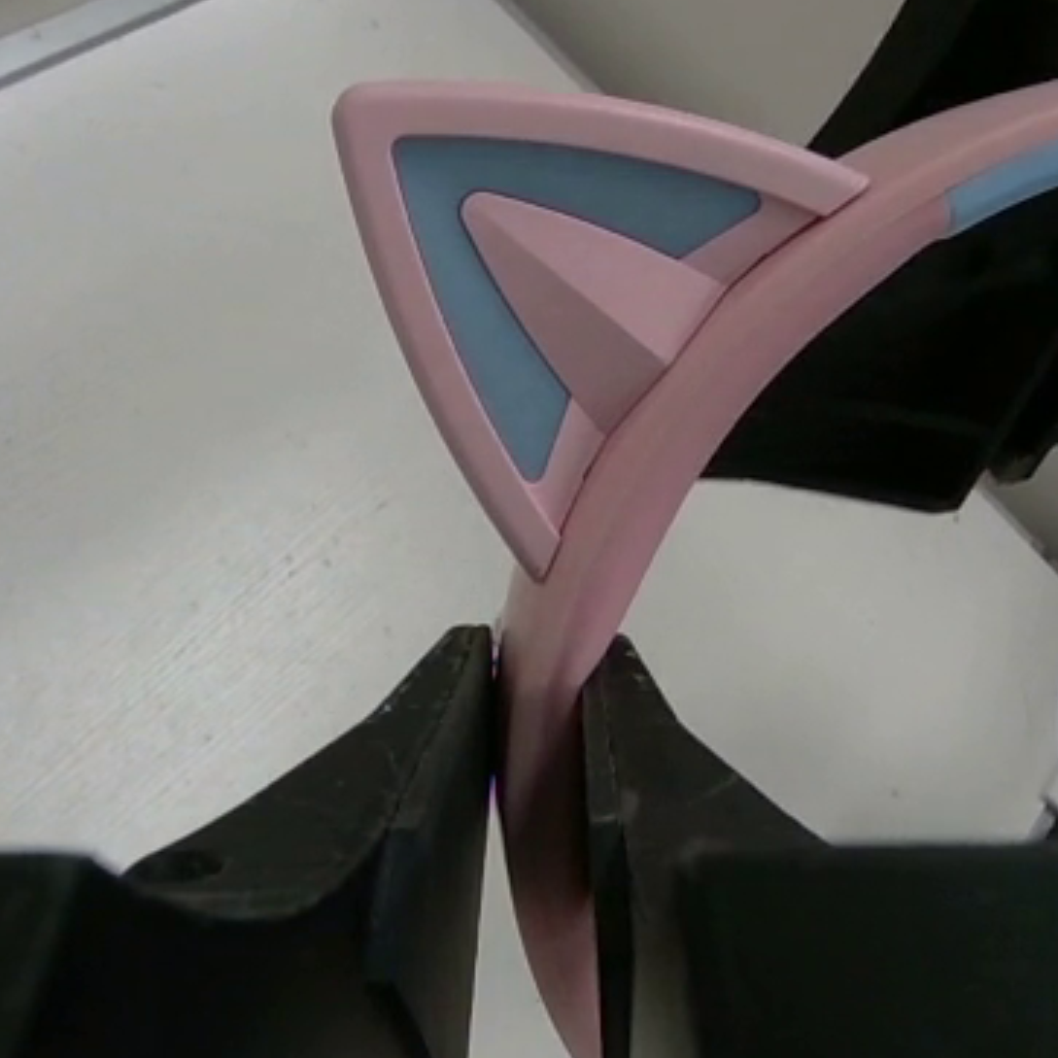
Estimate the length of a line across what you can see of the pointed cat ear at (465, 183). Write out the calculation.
Actual size ≈ 4.0 cm
Opposite edges: (353, 89), (675, 358)
Size in pixels = √((675 − 353)² + (358 − 89)²) = 420 px
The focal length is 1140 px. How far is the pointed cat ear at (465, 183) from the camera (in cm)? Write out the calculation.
Distance = focal length × actual size ÷ size in pixels = 1140 × 4.0 ÷ 420 = 10.9 cm
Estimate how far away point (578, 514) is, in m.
0.12
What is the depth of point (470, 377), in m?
0.12
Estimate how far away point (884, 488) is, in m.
0.27
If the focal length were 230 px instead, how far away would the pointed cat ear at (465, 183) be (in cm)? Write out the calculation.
Distance = focal length × actual size ÷ size in pixels = 230 × 4.0 ÷ 420 = 2.2 cm
